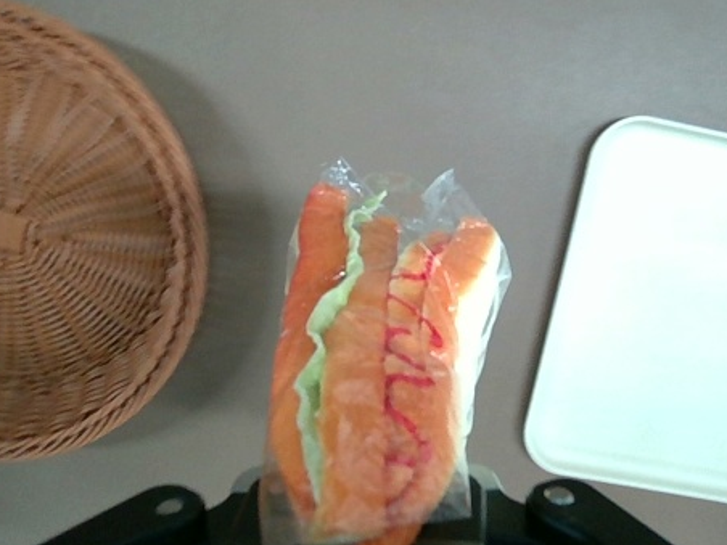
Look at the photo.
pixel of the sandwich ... (x=383, y=391)
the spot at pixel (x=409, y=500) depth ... 9.9 centimetres
